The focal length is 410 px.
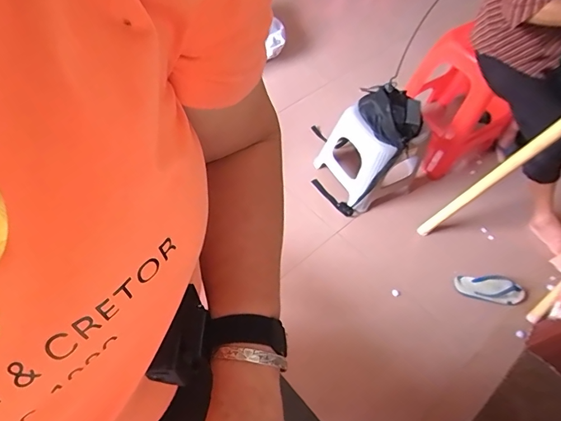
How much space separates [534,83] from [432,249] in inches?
24.35

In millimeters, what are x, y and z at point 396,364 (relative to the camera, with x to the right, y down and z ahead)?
(364, 497, 1316)

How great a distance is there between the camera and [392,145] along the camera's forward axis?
1438 millimetres

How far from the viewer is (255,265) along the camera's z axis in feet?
0.999

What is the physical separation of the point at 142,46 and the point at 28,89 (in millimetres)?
43

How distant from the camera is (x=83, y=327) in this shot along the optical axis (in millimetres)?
152

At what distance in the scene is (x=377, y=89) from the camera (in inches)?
61.19

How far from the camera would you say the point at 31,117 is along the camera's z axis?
12.5cm

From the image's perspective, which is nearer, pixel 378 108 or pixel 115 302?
pixel 115 302

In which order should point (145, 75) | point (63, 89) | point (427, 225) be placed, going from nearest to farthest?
point (63, 89), point (145, 75), point (427, 225)

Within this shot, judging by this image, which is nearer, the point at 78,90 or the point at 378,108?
the point at 78,90

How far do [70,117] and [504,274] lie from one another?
1.724 meters

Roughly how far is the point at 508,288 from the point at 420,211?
0.409 meters

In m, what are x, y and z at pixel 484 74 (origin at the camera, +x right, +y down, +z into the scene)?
(0.686, -0.460, 1.523)

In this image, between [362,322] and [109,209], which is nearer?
[109,209]

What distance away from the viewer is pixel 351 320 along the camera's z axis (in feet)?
4.721

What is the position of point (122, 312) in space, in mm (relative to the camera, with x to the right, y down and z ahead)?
(-68, 44, 166)

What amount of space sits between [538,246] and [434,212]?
405 mm

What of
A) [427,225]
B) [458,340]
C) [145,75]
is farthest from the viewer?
[427,225]

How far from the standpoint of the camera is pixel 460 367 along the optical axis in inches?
52.20

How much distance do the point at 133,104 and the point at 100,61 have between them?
17mm

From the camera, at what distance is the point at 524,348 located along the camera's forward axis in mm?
1394

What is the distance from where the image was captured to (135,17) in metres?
0.142
